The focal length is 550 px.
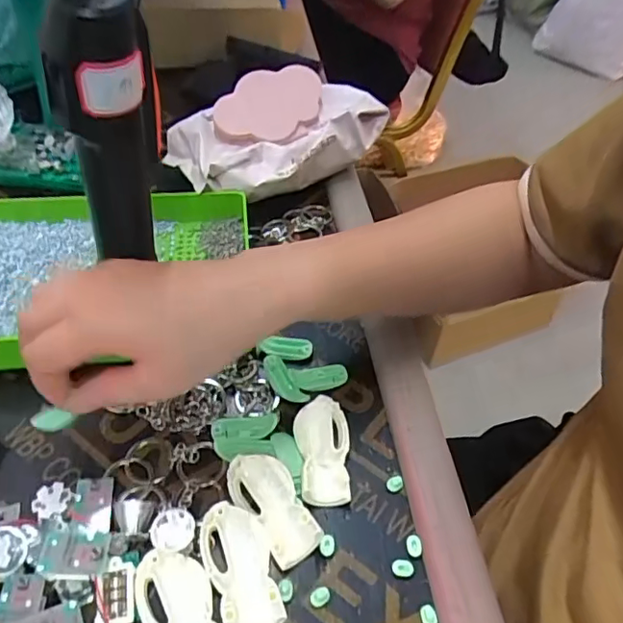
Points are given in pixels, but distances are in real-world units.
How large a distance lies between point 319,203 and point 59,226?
0.739ft

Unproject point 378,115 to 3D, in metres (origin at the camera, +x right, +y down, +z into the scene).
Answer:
(0.060, -0.177, 0.500)

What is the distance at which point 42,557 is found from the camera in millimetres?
268

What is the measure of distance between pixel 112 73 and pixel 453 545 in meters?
0.281

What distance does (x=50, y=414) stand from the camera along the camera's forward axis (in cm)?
30.7

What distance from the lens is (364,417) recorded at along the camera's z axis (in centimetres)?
36.6

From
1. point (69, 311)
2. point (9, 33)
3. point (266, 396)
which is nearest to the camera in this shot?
point (69, 311)

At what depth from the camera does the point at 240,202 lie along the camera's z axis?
46.2 centimetres

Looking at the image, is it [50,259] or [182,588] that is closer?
[182,588]

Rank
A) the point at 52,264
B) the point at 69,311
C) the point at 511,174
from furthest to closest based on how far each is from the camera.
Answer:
the point at 511,174 > the point at 52,264 > the point at 69,311

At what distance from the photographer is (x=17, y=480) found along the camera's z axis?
328 mm

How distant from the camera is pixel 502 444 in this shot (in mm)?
558

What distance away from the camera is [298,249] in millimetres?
320

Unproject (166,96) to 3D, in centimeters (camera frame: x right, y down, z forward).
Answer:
(-15.8, -23.5, 60.6)

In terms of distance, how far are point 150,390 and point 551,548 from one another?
0.861 ft

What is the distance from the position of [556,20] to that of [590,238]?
7.678 feet

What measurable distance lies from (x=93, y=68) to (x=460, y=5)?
1198mm

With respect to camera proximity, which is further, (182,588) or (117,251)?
(117,251)

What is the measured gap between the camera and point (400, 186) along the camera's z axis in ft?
4.154

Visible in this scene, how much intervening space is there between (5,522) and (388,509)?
0.689ft

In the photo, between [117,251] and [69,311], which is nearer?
[69,311]

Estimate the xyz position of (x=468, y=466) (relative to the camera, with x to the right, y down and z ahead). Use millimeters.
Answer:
(159, 157, 561)

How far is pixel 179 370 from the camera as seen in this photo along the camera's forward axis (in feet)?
0.906
